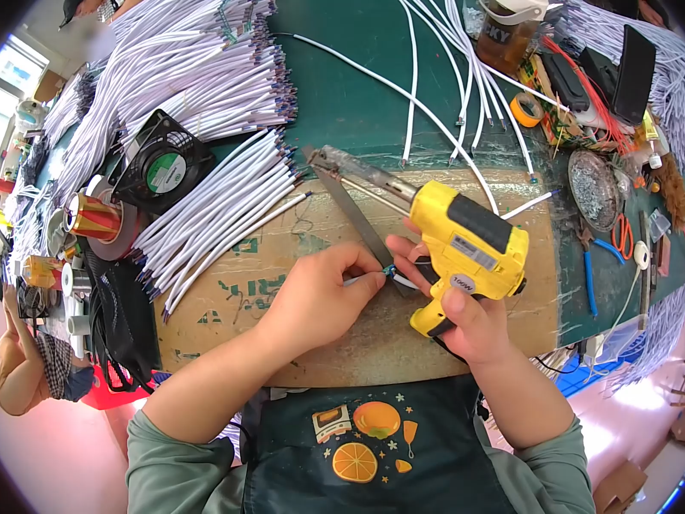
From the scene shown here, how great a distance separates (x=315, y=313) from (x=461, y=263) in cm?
12.1

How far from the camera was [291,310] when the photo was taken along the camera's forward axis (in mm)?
215

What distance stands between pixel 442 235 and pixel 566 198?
0.315 metres

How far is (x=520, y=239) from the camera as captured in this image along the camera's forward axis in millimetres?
134

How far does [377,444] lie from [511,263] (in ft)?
0.671

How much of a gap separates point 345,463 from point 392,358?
144mm

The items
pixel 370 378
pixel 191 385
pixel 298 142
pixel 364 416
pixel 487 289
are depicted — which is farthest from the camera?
pixel 298 142

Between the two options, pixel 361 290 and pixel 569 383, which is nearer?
pixel 361 290

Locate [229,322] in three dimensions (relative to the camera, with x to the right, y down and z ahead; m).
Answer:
(-0.148, 0.086, 0.318)

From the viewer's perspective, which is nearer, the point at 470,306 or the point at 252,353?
the point at 470,306

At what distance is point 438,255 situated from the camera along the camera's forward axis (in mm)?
174

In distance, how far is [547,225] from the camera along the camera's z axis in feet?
0.939

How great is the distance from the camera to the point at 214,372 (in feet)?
0.685

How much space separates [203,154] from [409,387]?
1.356 ft

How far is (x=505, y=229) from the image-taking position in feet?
0.453

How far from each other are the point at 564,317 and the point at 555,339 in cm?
3.5

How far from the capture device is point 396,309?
0.301 m

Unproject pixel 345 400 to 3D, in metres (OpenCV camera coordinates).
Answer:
(0.003, 0.164, 0.271)

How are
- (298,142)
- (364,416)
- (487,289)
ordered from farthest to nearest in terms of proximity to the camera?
(298,142) > (364,416) > (487,289)

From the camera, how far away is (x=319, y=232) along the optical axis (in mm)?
315

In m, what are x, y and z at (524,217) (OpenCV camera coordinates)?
(0.243, -0.053, 0.290)

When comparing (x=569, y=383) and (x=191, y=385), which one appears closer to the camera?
(x=191, y=385)

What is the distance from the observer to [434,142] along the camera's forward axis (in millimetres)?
314
